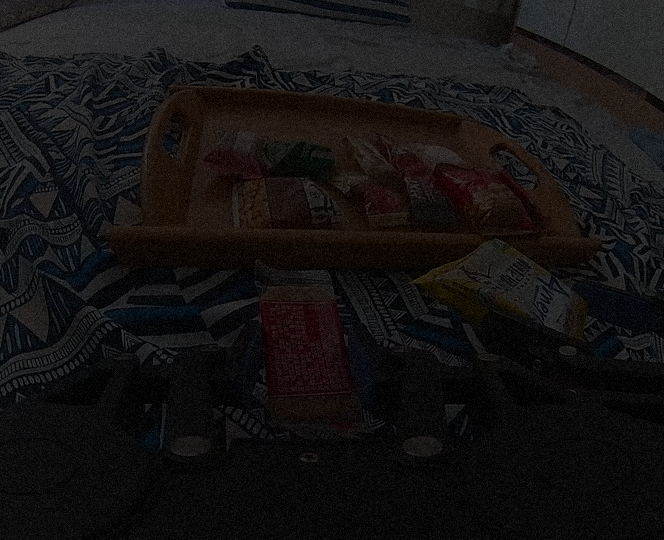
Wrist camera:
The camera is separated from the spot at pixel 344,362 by 15 centimeters.
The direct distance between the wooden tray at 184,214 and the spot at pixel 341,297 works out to 11 centimeters.
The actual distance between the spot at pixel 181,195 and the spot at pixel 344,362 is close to 17 centimeters.
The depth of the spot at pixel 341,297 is 23 centimeters.
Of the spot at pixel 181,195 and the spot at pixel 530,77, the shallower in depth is the spot at pixel 181,195.
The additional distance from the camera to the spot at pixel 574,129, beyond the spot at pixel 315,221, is 39 centimeters.
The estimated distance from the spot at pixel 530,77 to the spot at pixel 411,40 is 37 centimeters.
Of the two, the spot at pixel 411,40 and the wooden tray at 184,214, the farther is the spot at pixel 411,40.
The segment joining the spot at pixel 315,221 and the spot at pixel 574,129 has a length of 66 centimeters.
